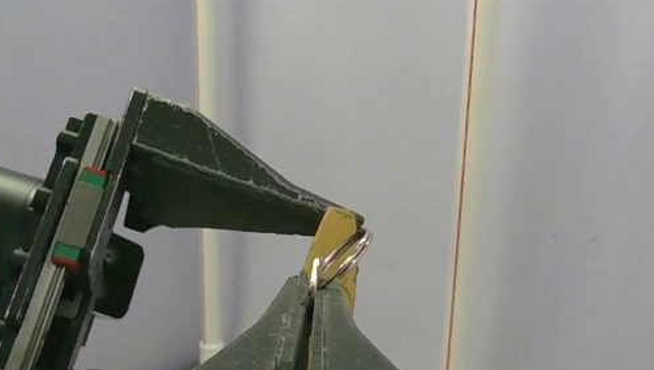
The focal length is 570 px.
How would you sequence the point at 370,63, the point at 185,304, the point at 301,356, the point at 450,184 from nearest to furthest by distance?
the point at 301,356, the point at 450,184, the point at 370,63, the point at 185,304

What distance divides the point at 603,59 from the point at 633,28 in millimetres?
34

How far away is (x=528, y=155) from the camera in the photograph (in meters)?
0.560

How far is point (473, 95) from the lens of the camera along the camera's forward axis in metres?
0.577

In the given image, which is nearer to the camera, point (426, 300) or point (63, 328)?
point (63, 328)

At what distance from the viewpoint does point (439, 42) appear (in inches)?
23.86

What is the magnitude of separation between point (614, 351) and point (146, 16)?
2.084 ft

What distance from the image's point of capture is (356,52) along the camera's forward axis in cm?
66.6

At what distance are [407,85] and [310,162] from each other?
0.532 ft

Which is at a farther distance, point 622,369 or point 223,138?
point 622,369

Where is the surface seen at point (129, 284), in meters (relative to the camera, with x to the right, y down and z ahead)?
(-0.103, 0.052, 0.295)

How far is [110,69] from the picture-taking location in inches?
26.33

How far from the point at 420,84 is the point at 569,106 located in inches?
6.27

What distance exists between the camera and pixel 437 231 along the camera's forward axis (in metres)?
0.623

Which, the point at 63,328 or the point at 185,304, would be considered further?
the point at 185,304

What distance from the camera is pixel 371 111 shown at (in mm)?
661

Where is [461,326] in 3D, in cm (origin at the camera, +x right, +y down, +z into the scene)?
(15.0, 15.7, 61.6)

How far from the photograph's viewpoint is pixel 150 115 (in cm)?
18.1

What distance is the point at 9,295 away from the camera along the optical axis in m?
0.165

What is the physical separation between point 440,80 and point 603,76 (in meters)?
0.161

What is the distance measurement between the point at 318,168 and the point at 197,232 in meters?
0.229

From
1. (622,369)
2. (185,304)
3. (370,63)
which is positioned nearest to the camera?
(622,369)

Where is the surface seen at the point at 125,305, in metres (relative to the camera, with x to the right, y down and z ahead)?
(-0.106, 0.063, 0.294)
